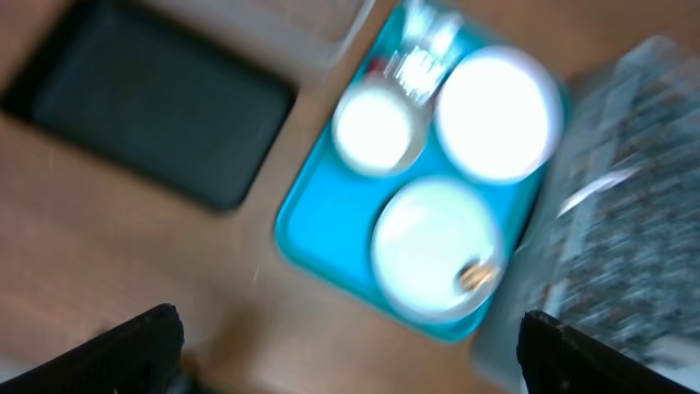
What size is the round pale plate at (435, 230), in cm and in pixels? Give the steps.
Physical span ≈ 19.0 cm
Opposite edges: (427, 179), (446, 321)
Apparent span = √((446 − 427)² + (321 − 179)²) = 143 px
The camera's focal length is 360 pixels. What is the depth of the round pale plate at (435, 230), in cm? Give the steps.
Distance from the camera = focal length × physical span / apparent span = 360 × 19.0 / 143 = 47.8 cm
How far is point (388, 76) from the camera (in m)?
0.464
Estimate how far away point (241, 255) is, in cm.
43.1
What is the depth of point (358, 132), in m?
0.466
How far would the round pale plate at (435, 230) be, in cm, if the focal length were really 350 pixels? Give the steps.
Distance from the camera = focal length × physical span / apparent span = 350 × 19.0 / 143 = 46.5 cm
